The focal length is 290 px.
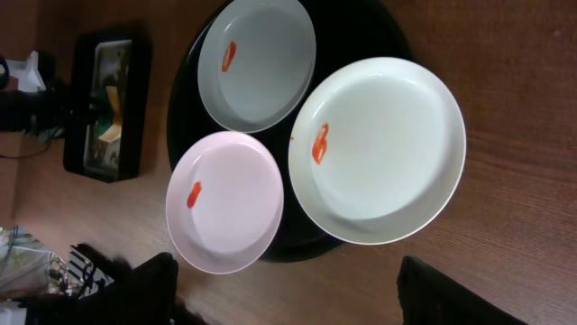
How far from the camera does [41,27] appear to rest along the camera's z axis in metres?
0.747

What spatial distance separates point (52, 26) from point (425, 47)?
0.861m

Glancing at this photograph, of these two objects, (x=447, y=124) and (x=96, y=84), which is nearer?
(x=447, y=124)

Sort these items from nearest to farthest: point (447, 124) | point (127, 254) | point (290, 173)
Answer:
point (447, 124) < point (290, 173) < point (127, 254)

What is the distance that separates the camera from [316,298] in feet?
1.119

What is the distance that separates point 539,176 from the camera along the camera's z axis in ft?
0.801

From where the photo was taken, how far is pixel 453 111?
0.258 meters

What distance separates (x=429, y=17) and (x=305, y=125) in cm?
16.7

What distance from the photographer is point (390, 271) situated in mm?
302

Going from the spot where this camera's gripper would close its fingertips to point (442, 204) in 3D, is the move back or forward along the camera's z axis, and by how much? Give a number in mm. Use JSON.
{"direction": "forward", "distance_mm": 159}

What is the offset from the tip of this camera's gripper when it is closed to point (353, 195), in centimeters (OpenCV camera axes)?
(7.3, 0.2, 21.9)

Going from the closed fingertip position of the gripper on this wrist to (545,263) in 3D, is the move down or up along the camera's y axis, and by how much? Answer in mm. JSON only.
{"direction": "down", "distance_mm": 49}

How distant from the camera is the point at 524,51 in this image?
0.836ft

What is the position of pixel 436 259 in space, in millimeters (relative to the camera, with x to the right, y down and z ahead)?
(146, 95, 281)

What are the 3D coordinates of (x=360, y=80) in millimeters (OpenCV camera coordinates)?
(80, -87, 315)

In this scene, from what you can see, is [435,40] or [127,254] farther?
[127,254]

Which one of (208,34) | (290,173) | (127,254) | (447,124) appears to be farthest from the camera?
(127,254)

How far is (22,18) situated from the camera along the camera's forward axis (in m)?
0.802

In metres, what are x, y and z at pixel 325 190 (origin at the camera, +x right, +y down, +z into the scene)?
(0.045, 0.033, 0.327)

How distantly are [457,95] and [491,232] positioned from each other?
13.0cm

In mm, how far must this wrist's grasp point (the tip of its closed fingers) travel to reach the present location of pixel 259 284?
316

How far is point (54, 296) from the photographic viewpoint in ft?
1.328

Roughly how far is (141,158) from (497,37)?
0.530 metres

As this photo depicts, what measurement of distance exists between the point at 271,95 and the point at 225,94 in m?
0.082

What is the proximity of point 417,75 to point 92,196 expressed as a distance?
630mm

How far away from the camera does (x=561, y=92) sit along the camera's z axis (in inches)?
9.43
